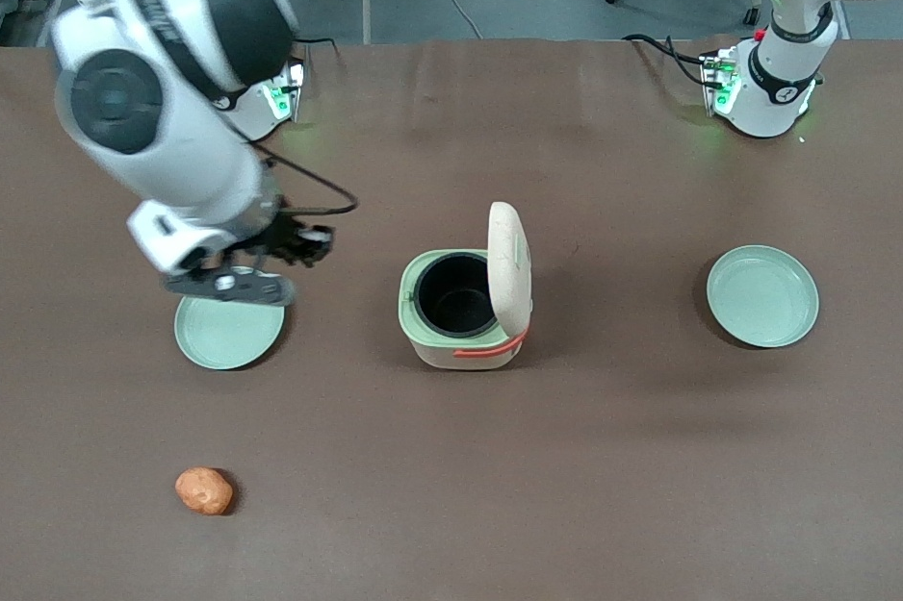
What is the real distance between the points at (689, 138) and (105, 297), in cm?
117.0
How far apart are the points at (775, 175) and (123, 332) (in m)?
1.26
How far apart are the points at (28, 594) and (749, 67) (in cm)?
153.2
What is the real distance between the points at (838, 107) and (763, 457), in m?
0.76
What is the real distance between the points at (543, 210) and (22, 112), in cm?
111.9
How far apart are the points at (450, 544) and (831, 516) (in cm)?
61.4
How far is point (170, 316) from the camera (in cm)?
114.9
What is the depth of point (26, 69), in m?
1.37
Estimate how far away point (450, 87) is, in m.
1.33
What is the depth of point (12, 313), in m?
1.17
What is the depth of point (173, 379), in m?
1.13
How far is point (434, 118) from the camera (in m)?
1.30
